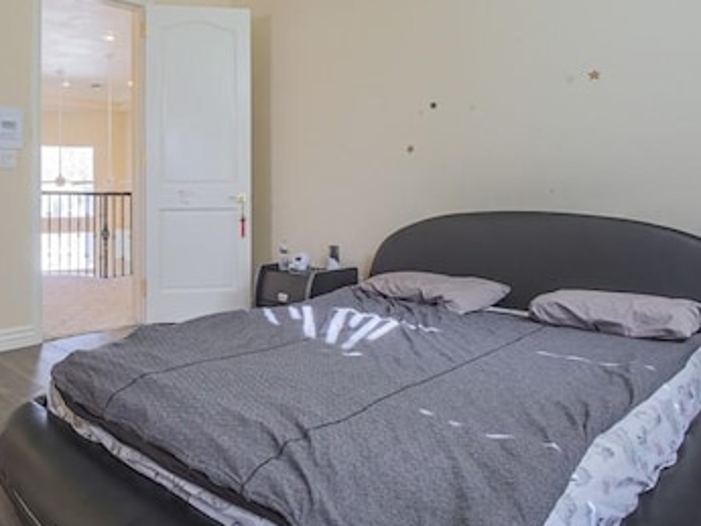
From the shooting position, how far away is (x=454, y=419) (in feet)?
4.85

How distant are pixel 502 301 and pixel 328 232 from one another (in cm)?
136

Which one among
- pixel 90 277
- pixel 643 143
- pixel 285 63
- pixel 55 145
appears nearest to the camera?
pixel 643 143

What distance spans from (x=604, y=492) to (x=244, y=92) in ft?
11.3

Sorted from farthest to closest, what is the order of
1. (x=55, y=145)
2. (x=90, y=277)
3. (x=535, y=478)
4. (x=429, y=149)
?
1. (x=55, y=145)
2. (x=90, y=277)
3. (x=429, y=149)
4. (x=535, y=478)

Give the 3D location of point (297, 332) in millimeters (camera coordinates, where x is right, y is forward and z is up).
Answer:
(-208, 2208, -252)

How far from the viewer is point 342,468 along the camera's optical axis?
1.19 meters

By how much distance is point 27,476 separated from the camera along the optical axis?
1541 mm

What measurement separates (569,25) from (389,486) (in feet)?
8.49

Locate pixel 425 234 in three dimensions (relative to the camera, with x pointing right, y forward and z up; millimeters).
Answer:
(387, 3331, 166)

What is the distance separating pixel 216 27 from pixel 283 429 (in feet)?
11.2

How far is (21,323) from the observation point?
343cm

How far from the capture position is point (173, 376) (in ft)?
5.18

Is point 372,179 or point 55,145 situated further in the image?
point 55,145

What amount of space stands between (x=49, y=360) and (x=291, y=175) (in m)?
2.01

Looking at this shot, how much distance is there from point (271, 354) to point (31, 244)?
2333 millimetres

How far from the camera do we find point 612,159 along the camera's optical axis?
115 inches

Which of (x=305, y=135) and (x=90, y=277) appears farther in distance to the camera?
(x=90, y=277)

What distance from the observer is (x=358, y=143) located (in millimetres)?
3772

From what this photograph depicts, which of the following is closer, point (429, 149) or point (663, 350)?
point (663, 350)

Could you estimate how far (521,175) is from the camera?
3.20m

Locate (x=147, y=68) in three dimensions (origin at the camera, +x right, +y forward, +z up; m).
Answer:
(-1.41, 3.82, 1.35)

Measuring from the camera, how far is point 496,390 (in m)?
1.69
